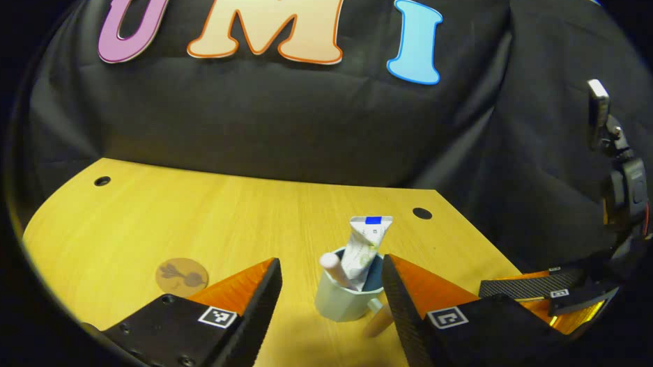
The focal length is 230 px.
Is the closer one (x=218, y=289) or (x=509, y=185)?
(x=218, y=289)

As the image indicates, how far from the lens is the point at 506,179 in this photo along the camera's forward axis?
1.929 feet

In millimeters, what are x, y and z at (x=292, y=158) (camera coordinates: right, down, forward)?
(-89, -73, 570)

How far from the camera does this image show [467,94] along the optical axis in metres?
0.548

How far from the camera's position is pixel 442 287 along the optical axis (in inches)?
3.63

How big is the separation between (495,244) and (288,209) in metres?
0.819

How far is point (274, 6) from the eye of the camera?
0.324 metres

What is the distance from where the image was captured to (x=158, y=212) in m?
0.359

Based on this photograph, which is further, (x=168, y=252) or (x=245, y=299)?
(x=168, y=252)

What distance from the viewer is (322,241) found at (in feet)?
1.346

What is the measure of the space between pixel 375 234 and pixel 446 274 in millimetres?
257

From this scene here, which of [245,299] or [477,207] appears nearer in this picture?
[245,299]

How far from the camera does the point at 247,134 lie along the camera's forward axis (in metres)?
0.501

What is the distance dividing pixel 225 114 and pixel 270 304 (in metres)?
0.481

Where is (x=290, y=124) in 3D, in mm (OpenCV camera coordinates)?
(-86, -160, 511)

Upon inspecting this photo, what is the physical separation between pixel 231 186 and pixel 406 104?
51.7 cm

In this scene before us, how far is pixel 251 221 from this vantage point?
42.3 centimetres
